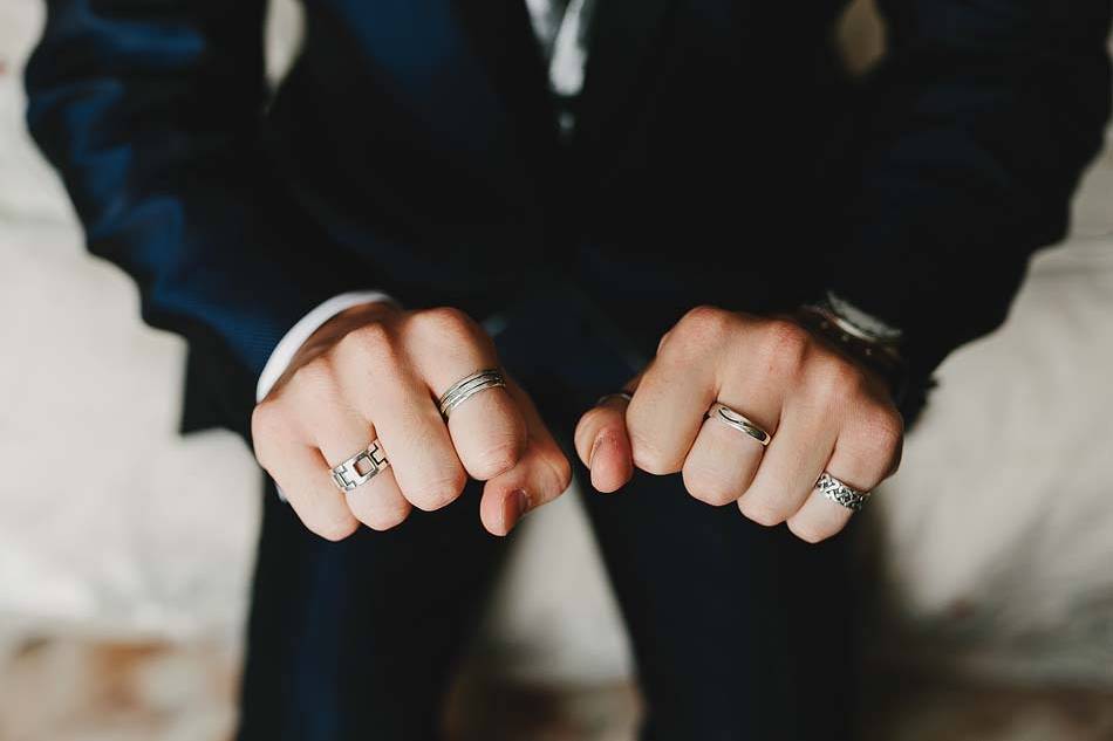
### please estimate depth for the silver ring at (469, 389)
approximately 33.3 cm

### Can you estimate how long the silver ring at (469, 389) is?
approximately 2.2 cm

